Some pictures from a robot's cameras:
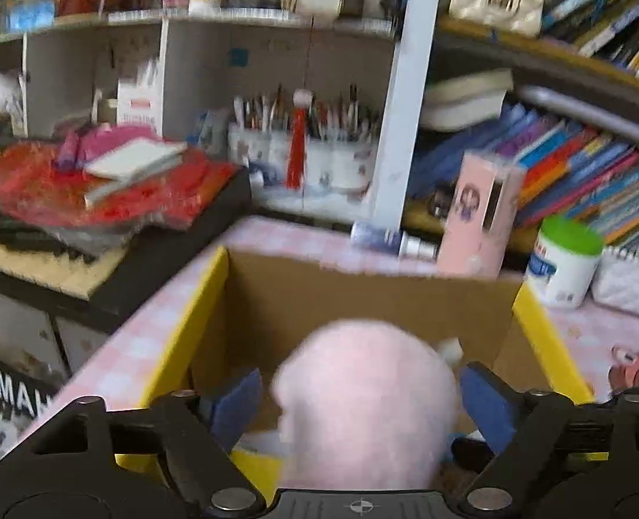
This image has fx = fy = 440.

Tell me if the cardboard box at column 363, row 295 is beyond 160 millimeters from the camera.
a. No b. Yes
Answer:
b
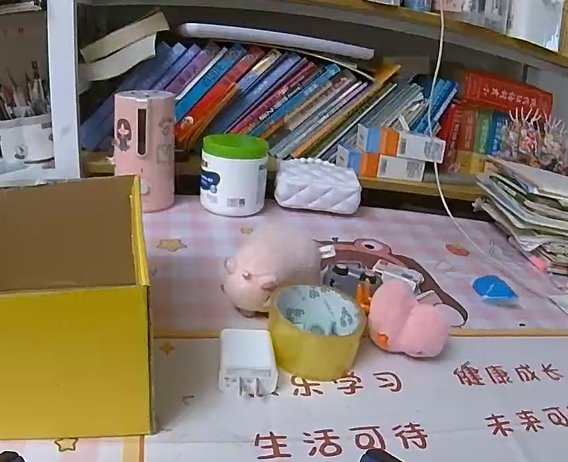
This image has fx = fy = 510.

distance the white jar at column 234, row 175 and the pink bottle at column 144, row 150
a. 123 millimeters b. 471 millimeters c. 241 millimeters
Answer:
a
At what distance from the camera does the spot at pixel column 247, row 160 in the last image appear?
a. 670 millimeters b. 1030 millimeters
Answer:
a
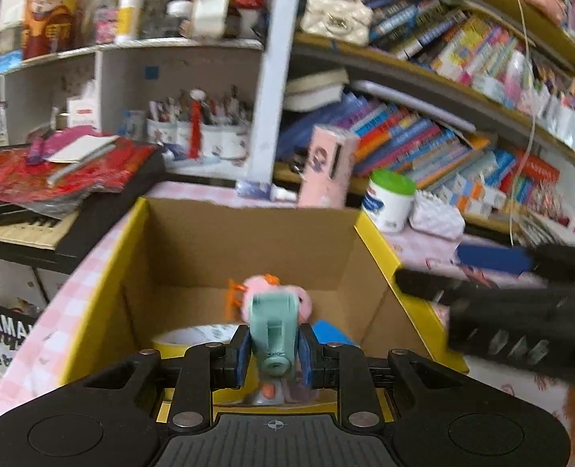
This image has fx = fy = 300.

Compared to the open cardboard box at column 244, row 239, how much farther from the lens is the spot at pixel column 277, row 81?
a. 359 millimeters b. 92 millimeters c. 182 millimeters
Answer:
c
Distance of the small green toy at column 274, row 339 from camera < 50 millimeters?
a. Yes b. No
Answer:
b
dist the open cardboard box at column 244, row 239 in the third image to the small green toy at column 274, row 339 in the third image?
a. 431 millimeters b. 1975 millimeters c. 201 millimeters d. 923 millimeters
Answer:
c
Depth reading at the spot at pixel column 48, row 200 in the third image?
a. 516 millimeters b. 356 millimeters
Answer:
b
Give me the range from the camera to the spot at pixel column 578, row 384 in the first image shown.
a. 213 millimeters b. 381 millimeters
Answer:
a
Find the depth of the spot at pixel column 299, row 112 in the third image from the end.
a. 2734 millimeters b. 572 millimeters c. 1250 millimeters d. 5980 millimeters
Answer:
b
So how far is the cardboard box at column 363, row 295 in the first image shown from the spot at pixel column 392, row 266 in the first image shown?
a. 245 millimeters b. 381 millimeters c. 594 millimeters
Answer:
a
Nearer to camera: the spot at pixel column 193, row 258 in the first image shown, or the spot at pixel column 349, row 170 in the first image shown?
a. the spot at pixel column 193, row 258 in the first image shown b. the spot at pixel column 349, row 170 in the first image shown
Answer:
a
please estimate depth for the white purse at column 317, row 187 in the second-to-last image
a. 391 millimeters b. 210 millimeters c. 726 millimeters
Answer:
c
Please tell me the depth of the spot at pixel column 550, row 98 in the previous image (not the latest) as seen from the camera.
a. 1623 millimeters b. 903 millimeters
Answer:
b
